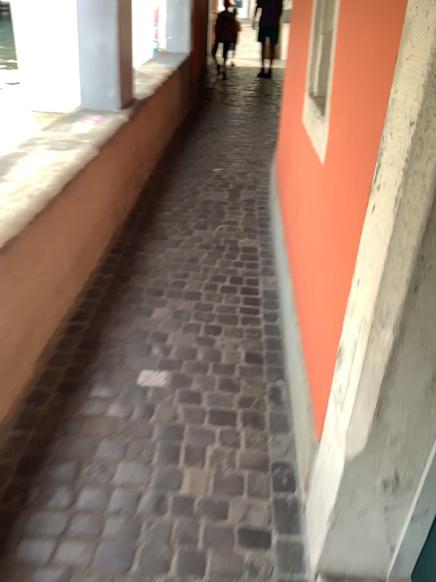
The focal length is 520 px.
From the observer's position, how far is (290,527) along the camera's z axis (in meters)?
1.54

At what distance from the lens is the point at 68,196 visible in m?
2.32

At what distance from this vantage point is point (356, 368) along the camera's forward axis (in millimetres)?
1106

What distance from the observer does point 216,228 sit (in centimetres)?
339

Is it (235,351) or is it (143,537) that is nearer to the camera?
(143,537)

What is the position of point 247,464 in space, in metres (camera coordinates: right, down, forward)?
(0.10, 0.58, 1.74)

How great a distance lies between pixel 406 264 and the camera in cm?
93

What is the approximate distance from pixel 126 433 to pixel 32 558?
506mm

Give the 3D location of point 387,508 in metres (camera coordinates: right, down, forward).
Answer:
(0.41, 0.53, 1.25)

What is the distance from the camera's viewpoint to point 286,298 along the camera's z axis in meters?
2.31

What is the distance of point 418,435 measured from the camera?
3.72ft

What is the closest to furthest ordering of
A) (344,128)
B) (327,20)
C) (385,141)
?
1. (385,141)
2. (344,128)
3. (327,20)

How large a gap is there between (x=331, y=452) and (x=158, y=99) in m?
3.98

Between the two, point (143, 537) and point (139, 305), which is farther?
point (139, 305)

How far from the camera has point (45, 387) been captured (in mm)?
2014

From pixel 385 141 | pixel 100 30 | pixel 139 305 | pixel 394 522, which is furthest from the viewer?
pixel 100 30

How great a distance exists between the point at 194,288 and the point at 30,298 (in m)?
0.95

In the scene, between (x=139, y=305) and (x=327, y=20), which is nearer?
(x=327, y=20)

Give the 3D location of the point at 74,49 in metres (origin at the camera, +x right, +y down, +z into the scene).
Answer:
(-0.91, -1.52, 3.24)

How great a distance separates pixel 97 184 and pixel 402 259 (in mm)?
2178

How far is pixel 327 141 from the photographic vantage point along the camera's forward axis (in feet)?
5.43

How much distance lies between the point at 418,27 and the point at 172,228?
2.60 m

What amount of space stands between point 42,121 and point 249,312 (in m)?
1.75
